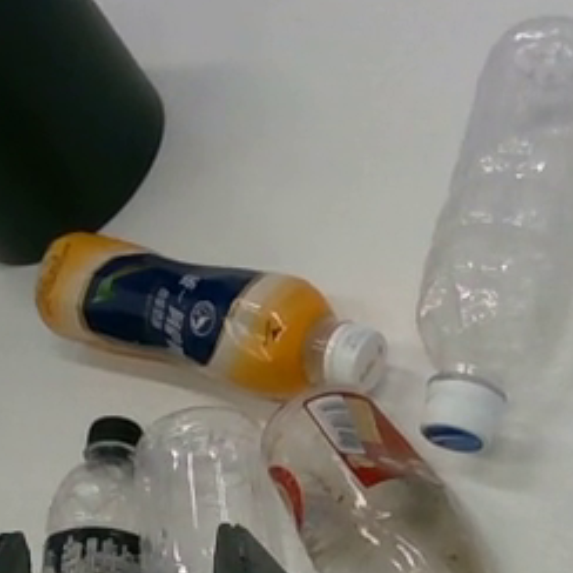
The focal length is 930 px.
### Planning a pinch grasp on the orange bottle: how wide is it?
0.051 meters

